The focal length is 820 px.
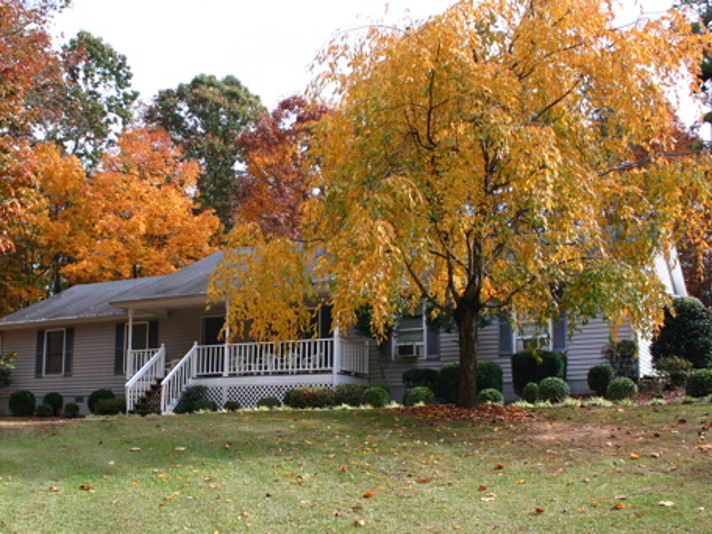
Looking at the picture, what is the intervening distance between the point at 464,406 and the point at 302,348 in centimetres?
717

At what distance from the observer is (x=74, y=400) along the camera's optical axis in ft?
83.2

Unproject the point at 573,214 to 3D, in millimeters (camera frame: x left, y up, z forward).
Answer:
(-2873, 691, 11022)

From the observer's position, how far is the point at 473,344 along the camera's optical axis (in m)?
13.6

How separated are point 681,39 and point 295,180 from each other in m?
19.4

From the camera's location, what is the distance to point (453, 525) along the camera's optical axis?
7.49 meters

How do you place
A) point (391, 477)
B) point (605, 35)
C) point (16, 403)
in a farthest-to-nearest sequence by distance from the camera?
1. point (16, 403)
2. point (605, 35)
3. point (391, 477)

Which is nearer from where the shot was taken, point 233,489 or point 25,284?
point 233,489

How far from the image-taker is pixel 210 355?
855 inches

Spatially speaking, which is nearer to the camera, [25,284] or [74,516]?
[74,516]

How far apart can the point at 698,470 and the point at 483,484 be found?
2.45 meters

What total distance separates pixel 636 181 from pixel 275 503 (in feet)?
24.5

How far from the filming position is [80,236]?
1161 inches

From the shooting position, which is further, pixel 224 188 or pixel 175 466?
pixel 224 188

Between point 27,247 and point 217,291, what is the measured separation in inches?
775

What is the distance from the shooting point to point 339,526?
7471 mm

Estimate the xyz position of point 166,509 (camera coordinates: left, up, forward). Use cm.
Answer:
(188, -241, 805)

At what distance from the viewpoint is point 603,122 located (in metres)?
12.8

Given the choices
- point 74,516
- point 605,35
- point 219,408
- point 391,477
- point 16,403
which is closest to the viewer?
point 74,516

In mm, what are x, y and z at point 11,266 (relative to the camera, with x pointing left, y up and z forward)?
(13040, 30, 30510)

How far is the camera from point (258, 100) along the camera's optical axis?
152ft

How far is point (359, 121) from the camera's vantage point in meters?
11.9

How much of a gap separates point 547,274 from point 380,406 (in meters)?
6.45
